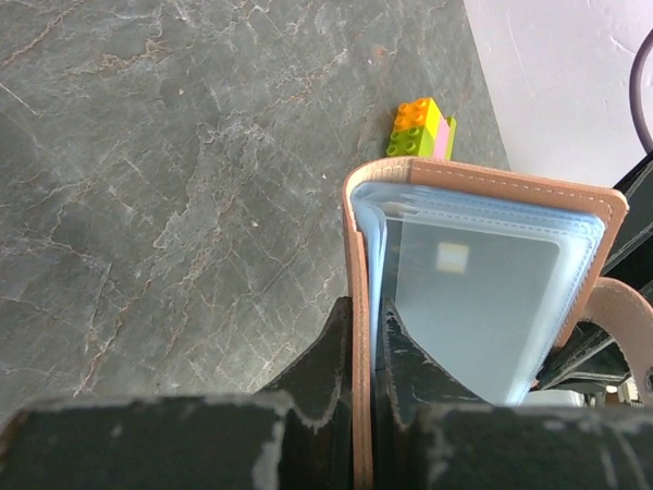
The tan cover at <471, 182> — depth, in centimeters? Tell me briefly. Answer: The tan cover at <471, 182> sits about 11.4 centimetres away.
Give me the depth of the pale grey-blue credit card at <476, 314>. Report lengths in centimeters. Tell me briefly. Answer: About 14.0 centimetres.
Give me the range from the camera to the surface at <467, 150>. Report lengths in centimeters. Tell me briefly. Answer: 52.4 centimetres, roughly.
In this image, which is closer: the surface at <369, 150> or the surface at <77, 217>? Tell me briefly. Answer: Going with the surface at <77, 217>.
Please compare the surface at <477, 297> and the surface at <571, 77> and say which is nearer to the camera. Tell me briefly. Answer: The surface at <477, 297>.
